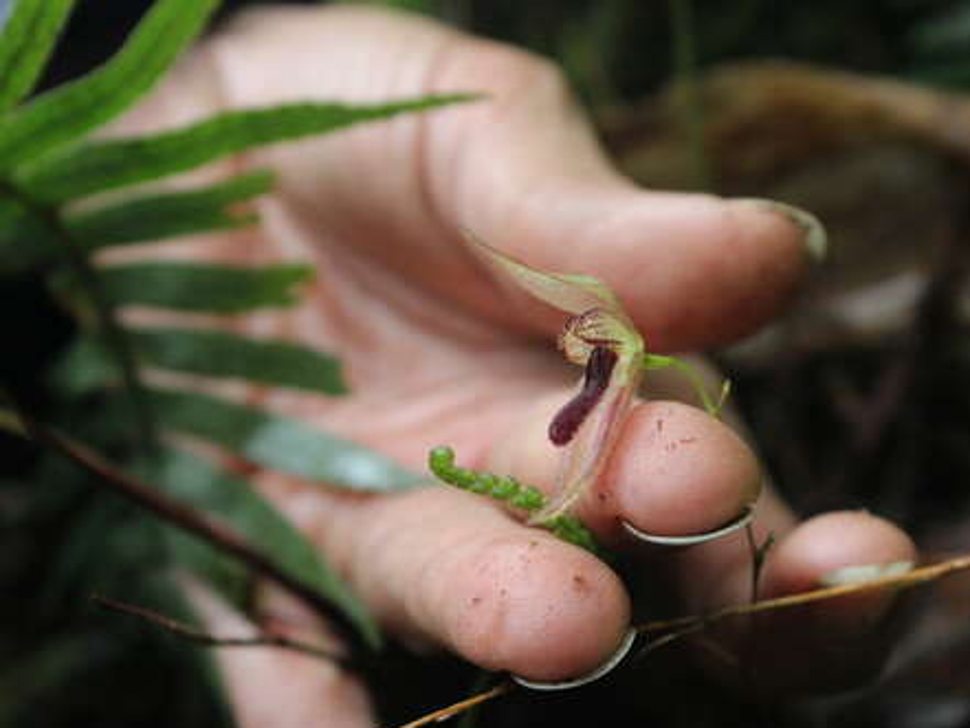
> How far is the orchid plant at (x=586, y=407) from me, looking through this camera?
about 7.8 inches
